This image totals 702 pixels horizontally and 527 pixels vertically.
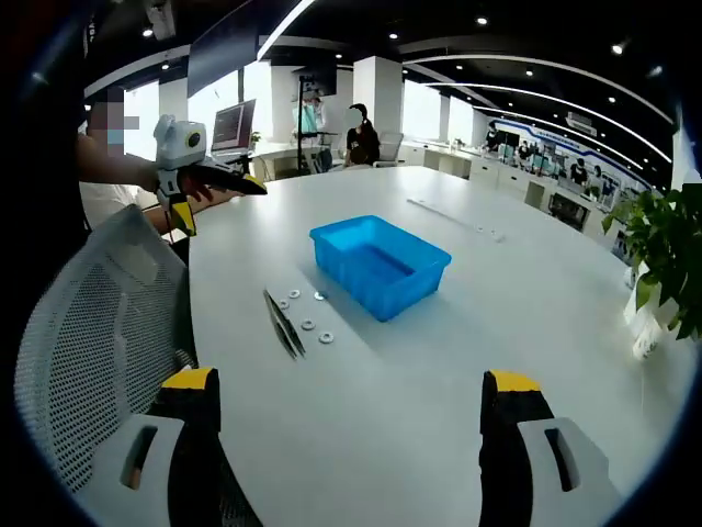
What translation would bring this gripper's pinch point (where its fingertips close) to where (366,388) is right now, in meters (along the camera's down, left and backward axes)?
(0.044, -0.008, -0.061)

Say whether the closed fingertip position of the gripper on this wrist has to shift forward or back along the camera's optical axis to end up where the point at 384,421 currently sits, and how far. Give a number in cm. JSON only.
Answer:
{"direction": "forward", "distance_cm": 3.4}

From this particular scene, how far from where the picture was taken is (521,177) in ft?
5.977

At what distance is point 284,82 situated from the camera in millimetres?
2879

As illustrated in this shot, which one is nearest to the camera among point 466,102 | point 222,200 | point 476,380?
point 476,380

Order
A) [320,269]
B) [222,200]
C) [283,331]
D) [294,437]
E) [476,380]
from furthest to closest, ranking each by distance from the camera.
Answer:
[222,200] → [320,269] → [283,331] → [476,380] → [294,437]

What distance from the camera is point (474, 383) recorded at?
0.184m

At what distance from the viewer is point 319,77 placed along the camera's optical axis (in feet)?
4.772

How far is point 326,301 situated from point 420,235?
25.5 cm

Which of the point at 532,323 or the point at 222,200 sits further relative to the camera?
the point at 222,200

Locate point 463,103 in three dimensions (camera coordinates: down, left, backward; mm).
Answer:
(-4233, -2811, -4347)

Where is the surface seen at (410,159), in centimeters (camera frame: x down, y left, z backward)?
(-160.3, -83.7, -308.0)

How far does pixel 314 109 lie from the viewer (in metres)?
1.706

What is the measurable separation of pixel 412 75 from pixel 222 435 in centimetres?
571.0

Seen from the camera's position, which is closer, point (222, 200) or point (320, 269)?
point (320, 269)

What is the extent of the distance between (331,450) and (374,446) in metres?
0.033

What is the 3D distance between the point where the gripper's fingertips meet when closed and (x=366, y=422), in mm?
72

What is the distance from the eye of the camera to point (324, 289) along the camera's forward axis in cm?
30.2

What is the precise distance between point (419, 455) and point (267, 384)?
0.145 metres

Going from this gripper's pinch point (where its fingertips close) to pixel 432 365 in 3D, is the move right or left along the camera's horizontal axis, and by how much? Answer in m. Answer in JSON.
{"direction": "right", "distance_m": 0.074}

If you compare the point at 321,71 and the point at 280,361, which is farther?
the point at 321,71

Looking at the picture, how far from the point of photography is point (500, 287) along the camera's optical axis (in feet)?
1.017

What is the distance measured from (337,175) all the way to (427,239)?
0.611m

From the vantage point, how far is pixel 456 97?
165.06 inches

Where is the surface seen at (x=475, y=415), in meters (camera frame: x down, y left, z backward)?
(0.131, -0.108, -0.155)

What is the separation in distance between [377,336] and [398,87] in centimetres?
496.8

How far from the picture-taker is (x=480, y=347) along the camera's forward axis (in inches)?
8.65
